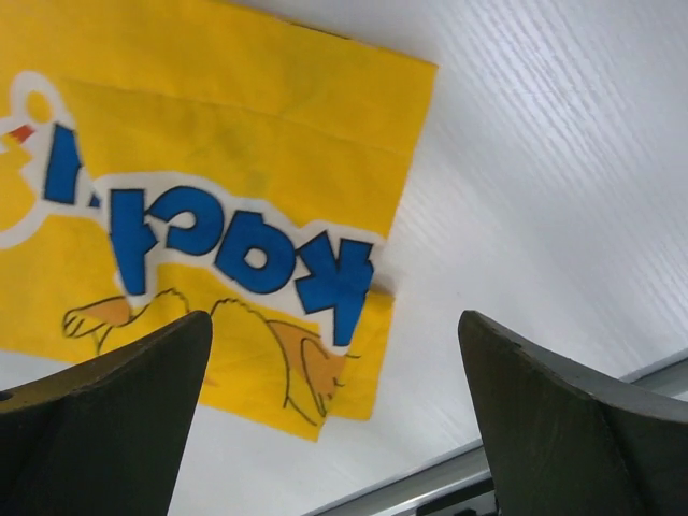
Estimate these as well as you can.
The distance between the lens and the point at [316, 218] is 24.0 centimeters.
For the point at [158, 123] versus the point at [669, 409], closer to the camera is the point at [669, 409].
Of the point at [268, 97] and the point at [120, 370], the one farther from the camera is the point at [268, 97].
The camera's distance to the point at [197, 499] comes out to 39.9 centimeters.
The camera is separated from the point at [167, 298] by 27.6 centimeters.
